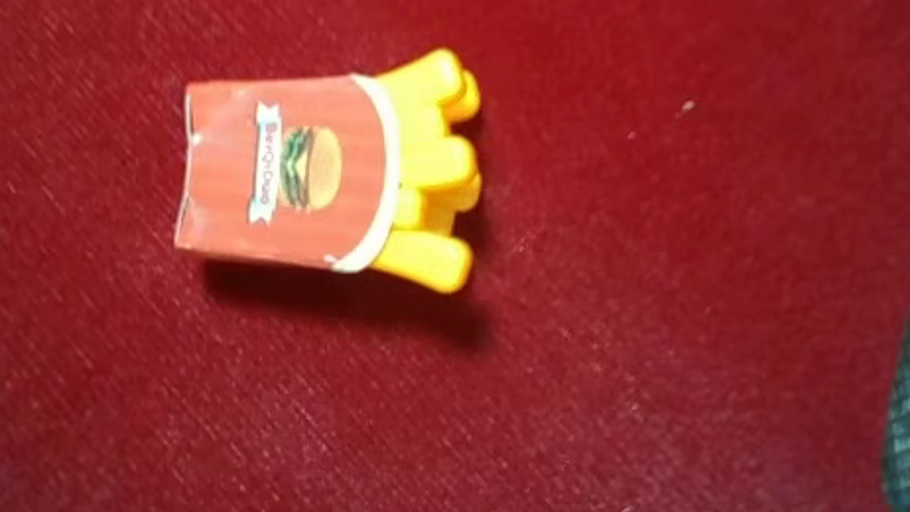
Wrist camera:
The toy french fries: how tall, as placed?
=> 34 mm
